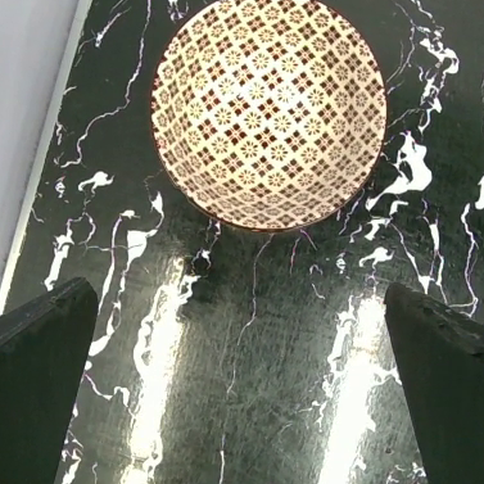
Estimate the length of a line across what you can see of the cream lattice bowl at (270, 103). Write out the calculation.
Real span ≈ 11.3 cm
Edges: (152, 110), (385, 110)
Span in the image = 385 - 152 = 233 px
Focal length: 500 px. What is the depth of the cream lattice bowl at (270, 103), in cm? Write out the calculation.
Depth = focal length * real span / span in the image = 500 * 11.3 / 233 = 24.2 cm
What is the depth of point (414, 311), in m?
0.13
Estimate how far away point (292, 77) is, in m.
0.24
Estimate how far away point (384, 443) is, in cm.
32.2
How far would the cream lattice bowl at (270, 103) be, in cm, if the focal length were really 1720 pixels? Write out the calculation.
Depth = focal length * real span / span in the image = 1720 * 11.3 / 233 = 83.4 cm
